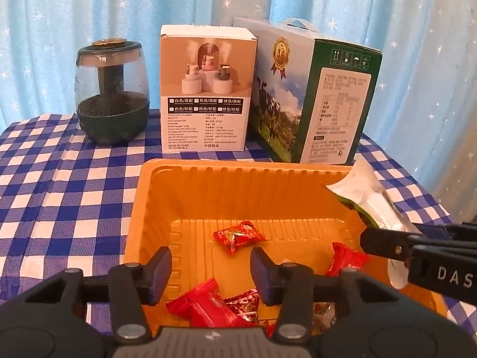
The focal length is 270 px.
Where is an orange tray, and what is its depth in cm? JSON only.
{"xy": [183, 199], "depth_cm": 29.5}
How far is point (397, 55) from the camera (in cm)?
55.0
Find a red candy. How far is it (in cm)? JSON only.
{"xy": [242, 234], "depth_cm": 27.7}
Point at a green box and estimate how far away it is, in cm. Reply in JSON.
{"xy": [314, 85], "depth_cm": 30.4}
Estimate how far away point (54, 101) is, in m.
0.705
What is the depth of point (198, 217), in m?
0.307
